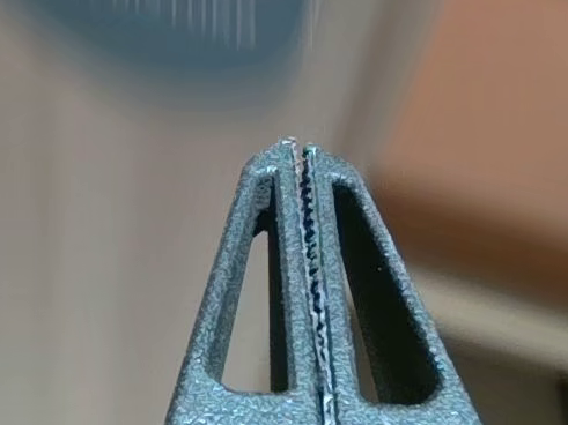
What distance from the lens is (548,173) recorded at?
706 mm

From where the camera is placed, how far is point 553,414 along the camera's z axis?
1.06m

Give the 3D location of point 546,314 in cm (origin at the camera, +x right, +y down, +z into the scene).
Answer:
(24.3, 9.6, 71.9)

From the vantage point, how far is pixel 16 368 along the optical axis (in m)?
0.48

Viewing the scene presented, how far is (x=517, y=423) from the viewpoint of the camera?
1.05 metres

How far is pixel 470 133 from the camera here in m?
0.72

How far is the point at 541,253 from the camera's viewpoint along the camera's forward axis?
69.3 cm

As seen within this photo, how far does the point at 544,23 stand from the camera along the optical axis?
86.7 cm

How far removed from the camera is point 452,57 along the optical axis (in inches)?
31.12

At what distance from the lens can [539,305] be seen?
28.52 inches
